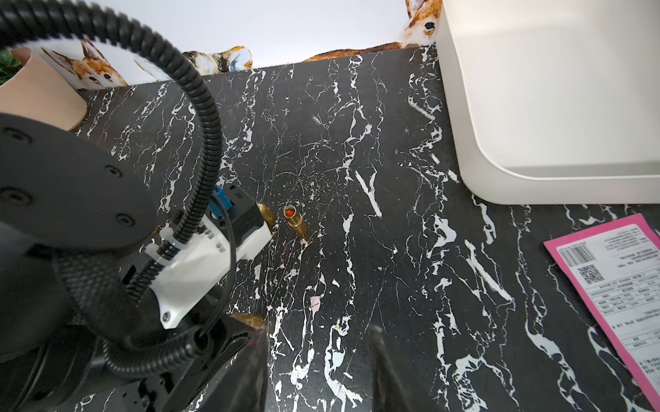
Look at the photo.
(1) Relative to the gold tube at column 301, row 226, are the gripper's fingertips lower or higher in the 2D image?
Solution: In the 2D image, the gripper's fingertips appear lower than the gold tube at column 301, row 226.
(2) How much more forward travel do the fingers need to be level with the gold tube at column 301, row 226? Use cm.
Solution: Around 20.8 cm forward.
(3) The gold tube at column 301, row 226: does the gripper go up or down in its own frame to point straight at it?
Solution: It's down.
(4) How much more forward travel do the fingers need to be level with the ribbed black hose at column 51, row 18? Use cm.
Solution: Around 1.5 cm forward.
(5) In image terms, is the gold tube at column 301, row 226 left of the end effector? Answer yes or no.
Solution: Yes
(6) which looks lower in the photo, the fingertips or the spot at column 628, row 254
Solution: In the photo, the fingertips appear lower than the spot at column 628, row 254.
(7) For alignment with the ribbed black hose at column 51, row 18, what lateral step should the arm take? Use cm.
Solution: 7.4 cm left, approximately.
